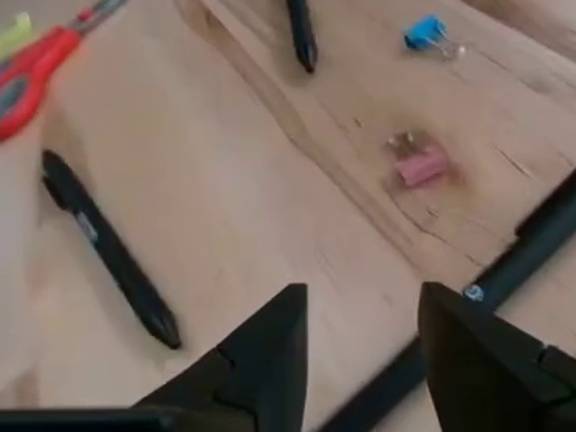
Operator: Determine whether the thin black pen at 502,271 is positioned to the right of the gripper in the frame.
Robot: Yes.
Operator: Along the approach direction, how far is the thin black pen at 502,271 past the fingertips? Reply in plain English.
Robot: The thin black pen at 502,271: 2.6 centimeters.
